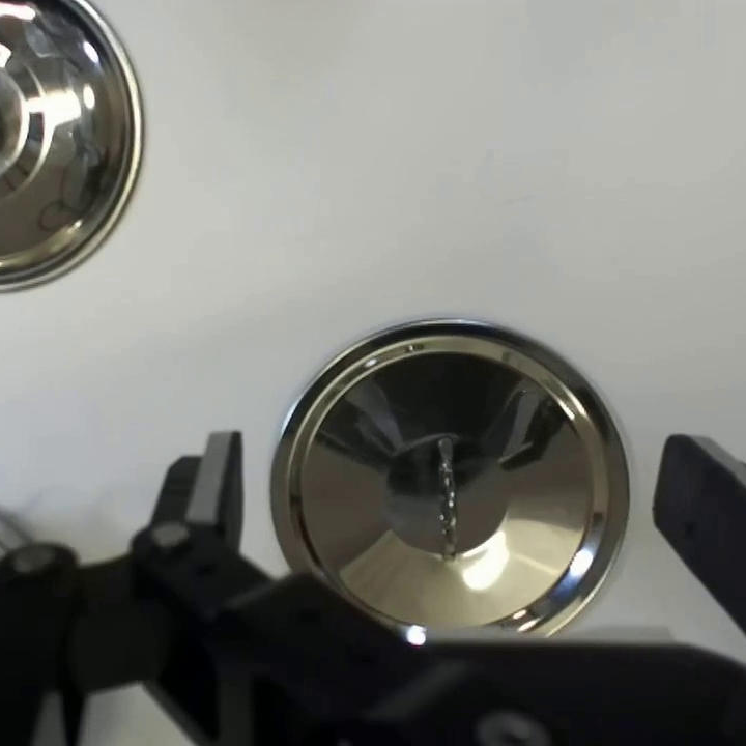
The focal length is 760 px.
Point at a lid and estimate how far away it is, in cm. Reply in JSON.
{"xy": [449, 469], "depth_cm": 21.8}
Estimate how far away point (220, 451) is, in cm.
14.5
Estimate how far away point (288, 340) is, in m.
0.22
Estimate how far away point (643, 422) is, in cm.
21.4
